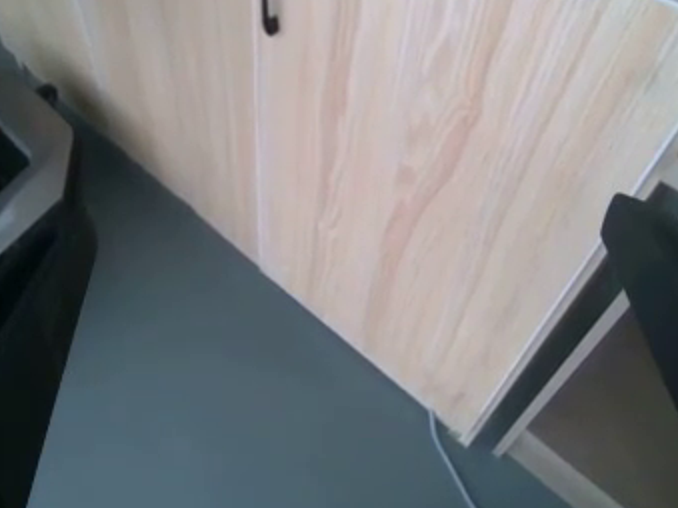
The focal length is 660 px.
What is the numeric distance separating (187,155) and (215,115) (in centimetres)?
15.8

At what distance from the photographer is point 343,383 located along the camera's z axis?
1136 millimetres

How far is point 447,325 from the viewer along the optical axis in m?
0.87

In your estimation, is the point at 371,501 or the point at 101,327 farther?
the point at 101,327

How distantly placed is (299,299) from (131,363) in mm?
312

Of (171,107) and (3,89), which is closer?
(171,107)

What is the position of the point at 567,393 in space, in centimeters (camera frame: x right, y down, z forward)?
(35.1, 21.5, 103.5)

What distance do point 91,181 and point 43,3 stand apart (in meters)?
0.37

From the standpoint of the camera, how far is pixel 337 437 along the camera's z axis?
1080 millimetres

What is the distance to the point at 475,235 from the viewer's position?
72.6 cm

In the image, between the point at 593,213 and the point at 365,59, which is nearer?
the point at 593,213

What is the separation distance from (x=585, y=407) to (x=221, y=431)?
567 millimetres

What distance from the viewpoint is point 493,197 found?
672mm

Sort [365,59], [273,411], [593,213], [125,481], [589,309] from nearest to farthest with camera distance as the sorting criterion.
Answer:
[593,213] < [365,59] < [589,309] < [125,481] < [273,411]

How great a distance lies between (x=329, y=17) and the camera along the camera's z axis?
2.174 ft

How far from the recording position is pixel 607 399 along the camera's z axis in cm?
104.1

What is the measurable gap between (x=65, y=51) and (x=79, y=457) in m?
0.70

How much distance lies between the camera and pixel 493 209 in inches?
26.93

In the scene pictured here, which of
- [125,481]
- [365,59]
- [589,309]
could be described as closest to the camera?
[365,59]

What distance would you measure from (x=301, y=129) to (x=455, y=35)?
0.27 meters

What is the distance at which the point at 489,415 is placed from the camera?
956mm

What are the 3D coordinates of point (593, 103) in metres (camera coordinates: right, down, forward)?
(0.203, -0.120, 0.540)

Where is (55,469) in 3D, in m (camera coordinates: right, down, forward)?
(-0.437, 0.335, 0.992)
